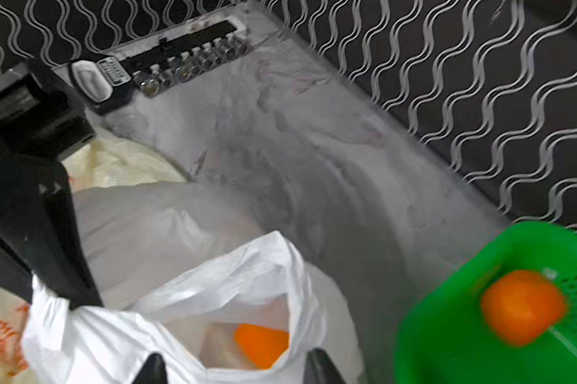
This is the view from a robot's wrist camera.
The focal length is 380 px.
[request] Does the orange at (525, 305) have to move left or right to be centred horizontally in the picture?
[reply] left
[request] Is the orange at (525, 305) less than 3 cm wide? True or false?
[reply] false
